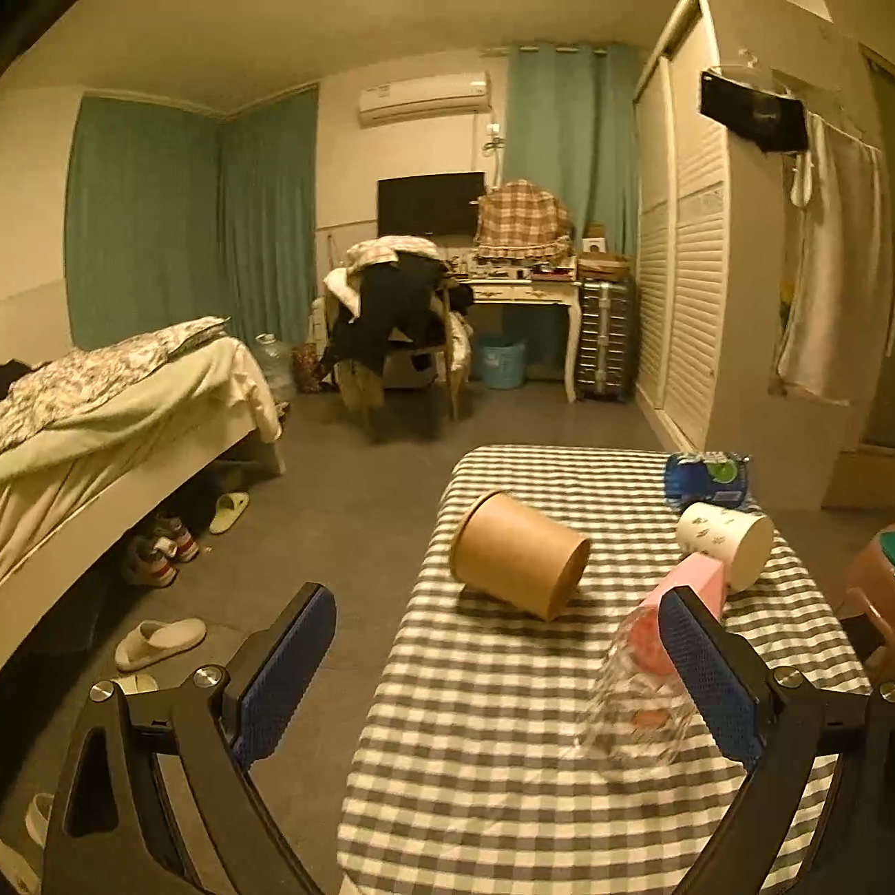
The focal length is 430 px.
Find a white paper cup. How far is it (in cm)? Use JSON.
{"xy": [732, 535], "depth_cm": 31.4}
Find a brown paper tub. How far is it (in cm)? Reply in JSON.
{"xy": [513, 554], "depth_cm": 30.0}
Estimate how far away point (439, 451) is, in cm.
179.4
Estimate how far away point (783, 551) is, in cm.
37.0
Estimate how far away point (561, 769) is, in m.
0.203
